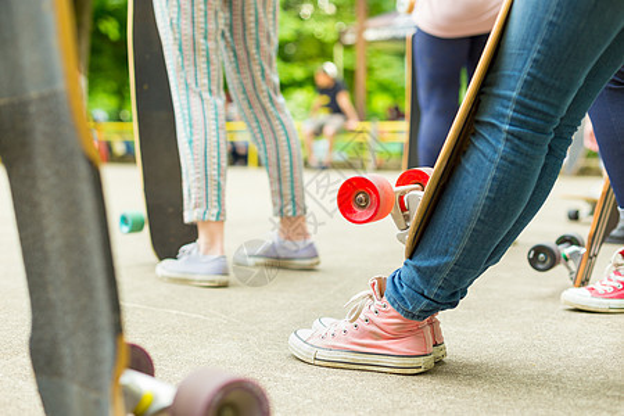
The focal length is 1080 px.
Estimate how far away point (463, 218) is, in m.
1.744
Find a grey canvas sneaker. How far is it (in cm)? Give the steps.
Location: (278, 254)
Edge pixels: (235, 254), (318, 254)
Size in pixels = 318 - 235 = 83 px
Real size ≈ 21.6 cm
Depth = focal length × real size / size in pixels = 1080 × 21.6 / 83 = 281.1 cm
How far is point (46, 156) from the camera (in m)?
1.423
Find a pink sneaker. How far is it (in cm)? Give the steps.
Location: (368, 339)
Edge pixels: (289, 339), (431, 337)
Size in pixels = √((431 - 289)² + (339 - 337)²) = 142 px
Real size ≈ 25.4 cm
Depth = focal length × real size / size in pixels = 1080 × 25.4 / 142 = 193.2 cm
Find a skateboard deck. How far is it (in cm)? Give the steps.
Location: (411, 108)
Edge pixels: (411, 33), (411, 167)
Size in pixels = 167 - 33 = 134 px
Real size ≈ 45.0 cm
Depth = focal length × real size / size in pixels = 1080 × 45.0 / 134 = 362.7 cm
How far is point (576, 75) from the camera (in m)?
1.671
